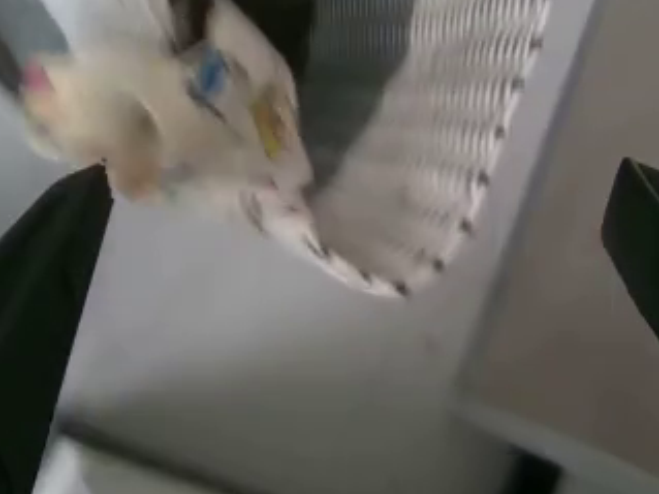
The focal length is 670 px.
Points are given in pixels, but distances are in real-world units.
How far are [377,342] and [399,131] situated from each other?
514mm

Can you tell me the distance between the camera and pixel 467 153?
1.508ft

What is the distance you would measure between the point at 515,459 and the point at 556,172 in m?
0.490

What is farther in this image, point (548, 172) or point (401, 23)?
point (548, 172)

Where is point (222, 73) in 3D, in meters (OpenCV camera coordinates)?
(-0.043, -0.069, 0.262)

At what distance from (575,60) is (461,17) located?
0.725m

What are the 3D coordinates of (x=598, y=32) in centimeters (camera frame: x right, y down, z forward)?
(45.8, -36.7, 112.9)

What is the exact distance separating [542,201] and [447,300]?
22.5 centimetres

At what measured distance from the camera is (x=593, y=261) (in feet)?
3.189

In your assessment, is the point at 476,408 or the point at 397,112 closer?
the point at 397,112

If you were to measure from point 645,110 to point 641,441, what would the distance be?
1.581ft

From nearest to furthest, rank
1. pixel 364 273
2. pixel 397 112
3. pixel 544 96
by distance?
pixel 364 273 < pixel 397 112 < pixel 544 96

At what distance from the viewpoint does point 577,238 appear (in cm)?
101.6

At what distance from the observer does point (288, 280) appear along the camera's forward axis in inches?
34.95

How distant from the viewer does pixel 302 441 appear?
3.081ft

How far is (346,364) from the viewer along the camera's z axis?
96.0 cm

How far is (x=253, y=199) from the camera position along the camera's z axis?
33.6cm

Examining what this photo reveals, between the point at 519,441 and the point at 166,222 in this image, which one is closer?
the point at 166,222

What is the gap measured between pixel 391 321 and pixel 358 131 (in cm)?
48.5

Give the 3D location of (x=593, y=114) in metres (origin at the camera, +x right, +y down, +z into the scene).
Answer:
(0.424, -0.213, 1.073)

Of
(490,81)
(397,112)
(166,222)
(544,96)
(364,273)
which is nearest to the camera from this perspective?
(364,273)

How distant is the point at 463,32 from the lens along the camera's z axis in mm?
502

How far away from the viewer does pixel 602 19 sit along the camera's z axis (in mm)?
1132
